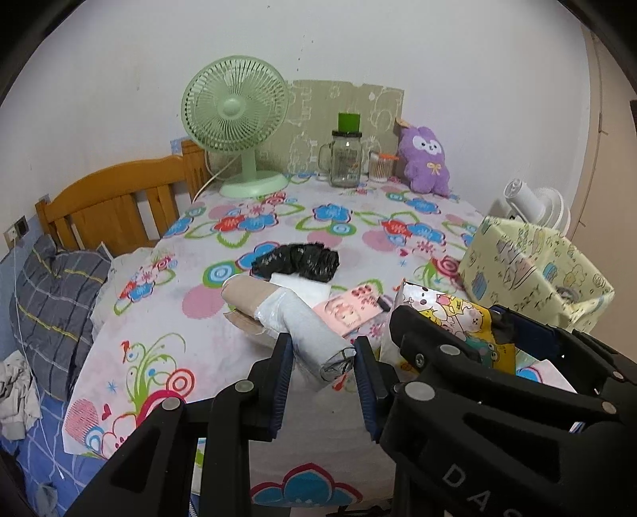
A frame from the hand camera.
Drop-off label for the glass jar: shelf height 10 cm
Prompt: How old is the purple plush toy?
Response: I can't tell its age from the photo.

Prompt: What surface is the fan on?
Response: A table with a floral cloth

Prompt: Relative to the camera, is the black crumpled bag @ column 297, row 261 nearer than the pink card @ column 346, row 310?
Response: No.

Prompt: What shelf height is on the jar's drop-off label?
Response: The label gives a shelf height of 10 cm.

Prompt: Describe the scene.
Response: A table with a colorful floral cover stands in a bedroom, next to a wooden headboard. On it are a green fan, a glass jar with a green lid, a purple plush toy, a patterned fabric bin and several packages. Black gripper parts are visible in the foreground.

